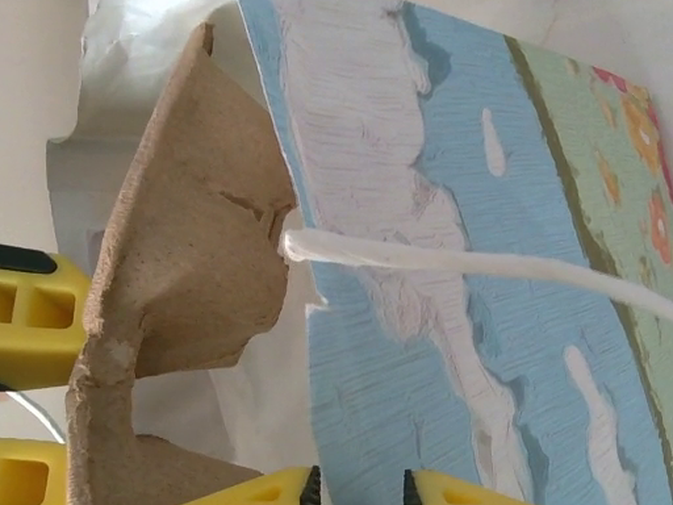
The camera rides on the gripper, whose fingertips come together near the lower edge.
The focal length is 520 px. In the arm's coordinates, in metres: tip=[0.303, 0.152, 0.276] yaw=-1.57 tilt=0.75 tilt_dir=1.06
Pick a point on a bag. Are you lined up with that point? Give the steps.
Bag: pixel (502, 333)
Spot straight below the gripper: (435, 448)
Error right in the image ~ -0.003 m
Error up in the image ~ 0.020 m
Image right, in the arm's axes = (cos(yaw), sin(yaw)) = (cos(-1.57), sin(-1.57)) = (0.001, -1.000)
Image up, in the arm's axes = (-sin(yaw), cos(yaw)) = (1.000, 0.001)
Move = error right * image right + error up * image up = -0.003 * (0.001, -1.000) + 0.020 * (1.000, 0.001) = (0.020, 0.003) m
New position = tip + move = (0.303, 0.152) + (0.020, 0.003) = (0.323, 0.155) m
Distance to move = sqrt(0.020**2 + 0.003**2) = 0.02022 m
Lined up (within 0.02 m)? 0.02022 >= 0.02, so no
